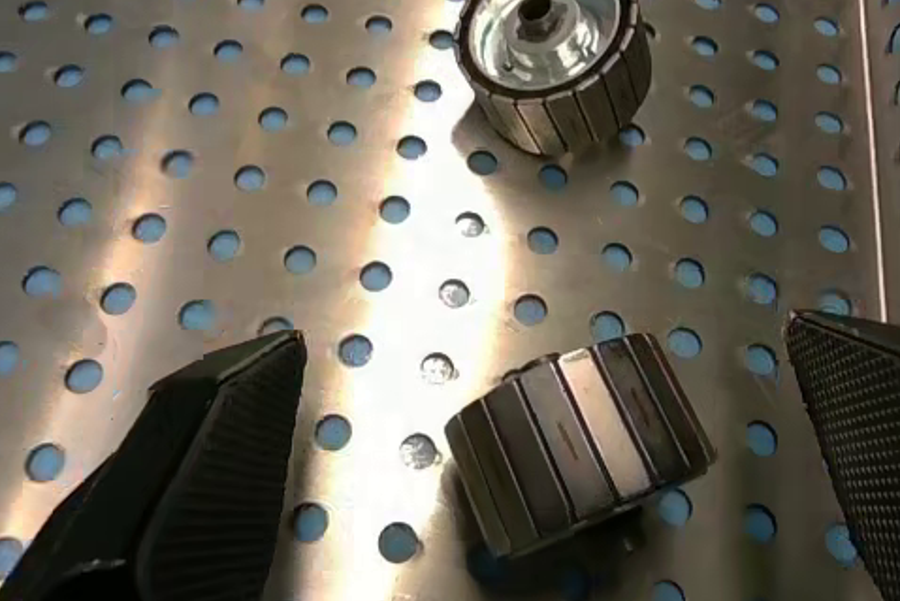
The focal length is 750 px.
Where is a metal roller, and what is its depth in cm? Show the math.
Position in the image: (552, 36)
Endpoints: (475, 91), (639, 9)
Size in pixels = sqrt((639 - 475)**2 + (91 - 9)**2) = 183 px
Real size ~ 3.5 cm
Depth = focal length * real size / size in pixels = 750 * 3.5 / 183 = 14.3 cm
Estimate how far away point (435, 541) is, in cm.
12.1
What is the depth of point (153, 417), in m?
0.074
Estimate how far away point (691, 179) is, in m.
0.156
